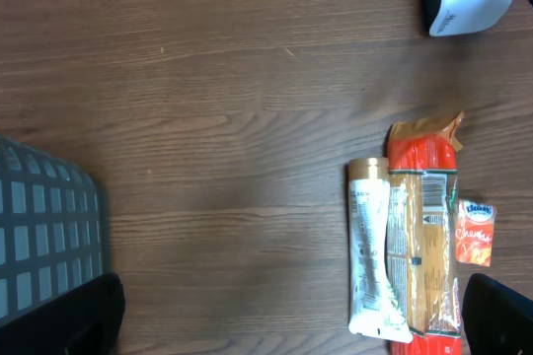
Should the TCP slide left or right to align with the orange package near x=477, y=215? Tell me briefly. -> Hmm, right.
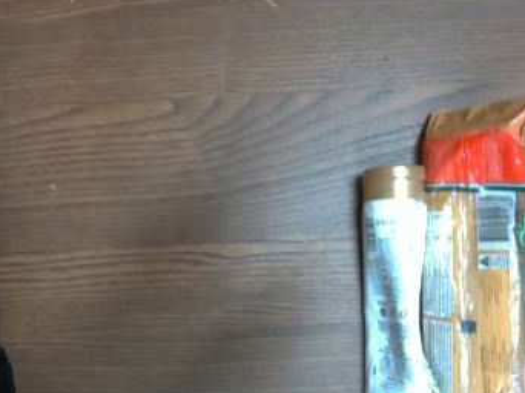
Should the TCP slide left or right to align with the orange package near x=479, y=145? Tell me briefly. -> Hmm, right.
